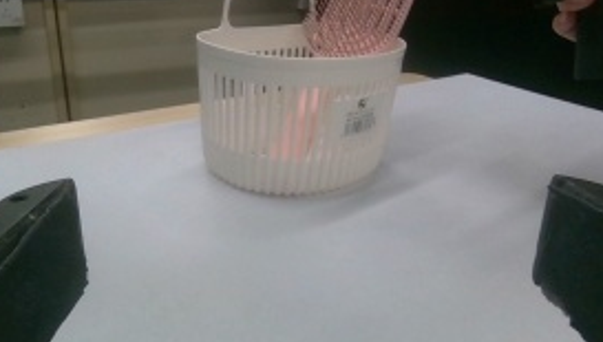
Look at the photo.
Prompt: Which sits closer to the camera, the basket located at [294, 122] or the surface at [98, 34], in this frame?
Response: The basket located at [294, 122] is closer.

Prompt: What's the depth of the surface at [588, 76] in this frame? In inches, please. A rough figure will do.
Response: The camera is 14 in from the surface at [588, 76].

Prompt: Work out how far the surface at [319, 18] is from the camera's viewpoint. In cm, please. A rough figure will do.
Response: It's 39 cm away.

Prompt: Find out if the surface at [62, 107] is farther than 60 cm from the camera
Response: yes

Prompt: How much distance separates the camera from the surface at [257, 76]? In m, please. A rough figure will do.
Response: Estimated at 0.30 m.

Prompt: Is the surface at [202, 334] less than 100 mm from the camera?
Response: no

